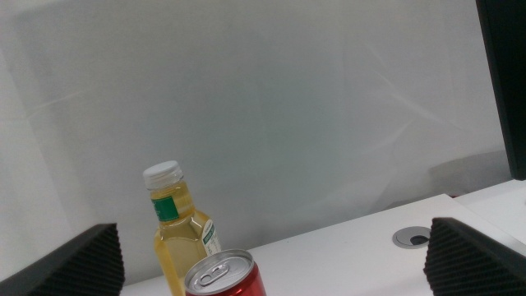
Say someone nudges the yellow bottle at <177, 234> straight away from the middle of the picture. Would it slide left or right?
Left

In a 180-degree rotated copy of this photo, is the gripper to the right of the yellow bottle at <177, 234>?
No

